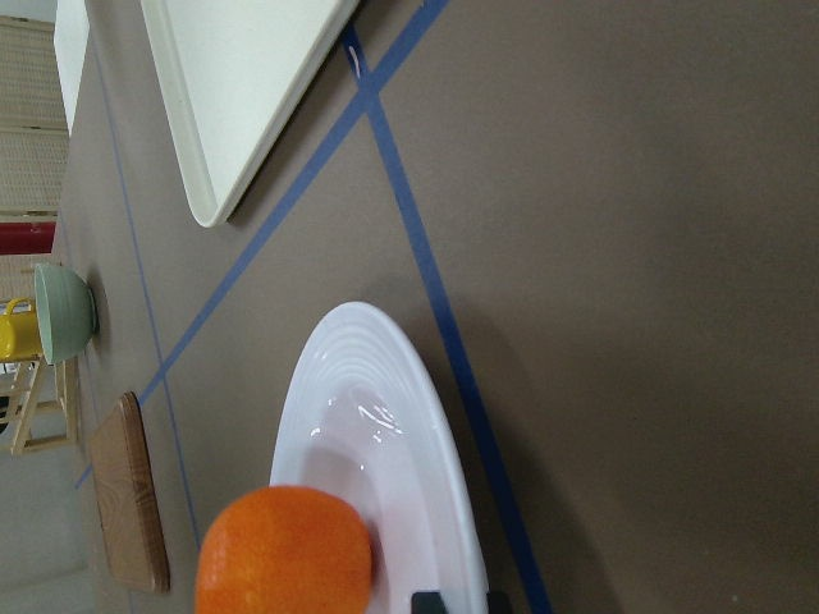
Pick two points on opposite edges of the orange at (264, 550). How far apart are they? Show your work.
True size ≈ 6.3 cm
Opposite edges: (201, 550), (370, 550)
Apparent size = 370 - 201 = 169 px
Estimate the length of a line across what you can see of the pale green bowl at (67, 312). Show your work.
True size ≈ 11.9 cm
Opposite edges: (59, 266), (72, 356)
Apparent size = sqrt((72 - 59)^2 + (356 - 266)^2) = 91 px
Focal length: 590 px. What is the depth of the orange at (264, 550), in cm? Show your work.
Depth = focal length * true size / apparent size = 590 * 6.3 / 169 = 22.0 cm
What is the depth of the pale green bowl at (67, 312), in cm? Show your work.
Depth = focal length * true size / apparent size = 590 * 11.9 / 91 = 77.2 cm
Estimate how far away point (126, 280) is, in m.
0.63
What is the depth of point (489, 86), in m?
0.19
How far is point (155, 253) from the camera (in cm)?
52.8
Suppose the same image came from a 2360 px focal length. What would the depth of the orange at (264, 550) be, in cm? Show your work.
Depth = focal length * true size / apparent size = 2360 * 6.3 / 169 = 88.0 cm
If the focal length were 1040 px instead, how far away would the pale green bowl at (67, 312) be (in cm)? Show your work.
Depth = focal length * true size / apparent size = 1040 * 11.9 / 91 = 136.0 cm
